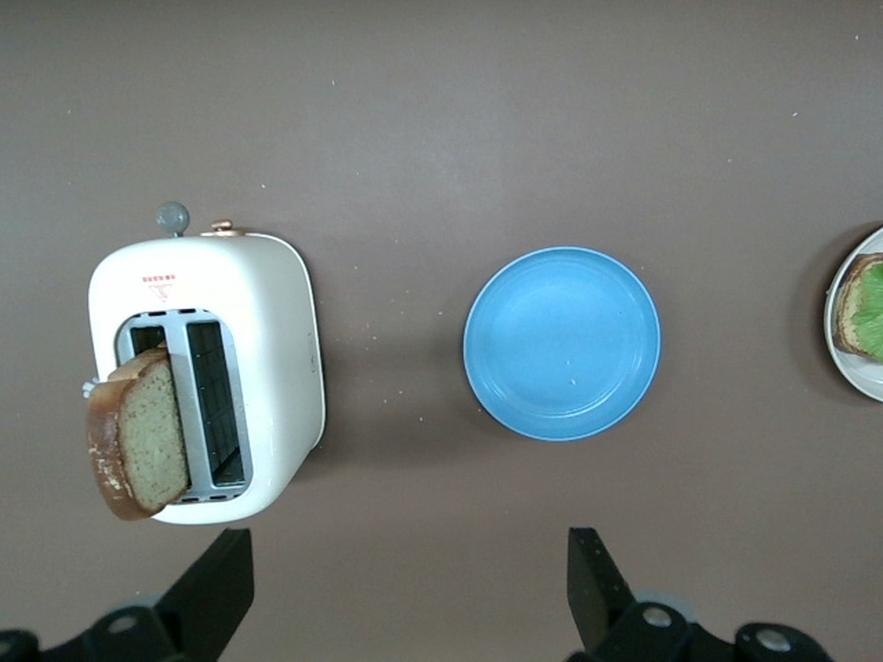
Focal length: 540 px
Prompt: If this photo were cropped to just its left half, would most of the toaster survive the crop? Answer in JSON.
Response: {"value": "yes"}

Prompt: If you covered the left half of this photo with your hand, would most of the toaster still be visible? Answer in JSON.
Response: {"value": "no"}

